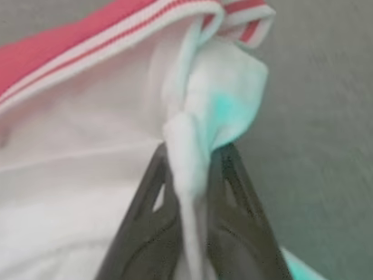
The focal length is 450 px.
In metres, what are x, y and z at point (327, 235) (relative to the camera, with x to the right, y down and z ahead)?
(0.053, 0.035, 0.168)

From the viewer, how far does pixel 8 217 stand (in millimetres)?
121

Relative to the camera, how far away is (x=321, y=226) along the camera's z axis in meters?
0.170

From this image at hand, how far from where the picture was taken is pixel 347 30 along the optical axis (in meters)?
0.220

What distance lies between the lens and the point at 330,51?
0.213 m

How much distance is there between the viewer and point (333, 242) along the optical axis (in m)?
0.167

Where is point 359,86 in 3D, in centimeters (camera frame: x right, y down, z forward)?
(7.9, -2.5, 20.3)

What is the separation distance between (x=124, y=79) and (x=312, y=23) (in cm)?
13.6

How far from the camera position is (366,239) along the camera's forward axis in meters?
0.167

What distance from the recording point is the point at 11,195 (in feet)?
0.401

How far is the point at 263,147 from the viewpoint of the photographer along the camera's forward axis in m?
0.186

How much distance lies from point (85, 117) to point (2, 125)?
0.027 meters

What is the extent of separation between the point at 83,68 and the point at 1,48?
98 mm

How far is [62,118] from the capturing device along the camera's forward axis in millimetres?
130

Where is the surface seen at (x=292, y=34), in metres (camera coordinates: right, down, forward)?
(0.053, -0.053, 0.218)
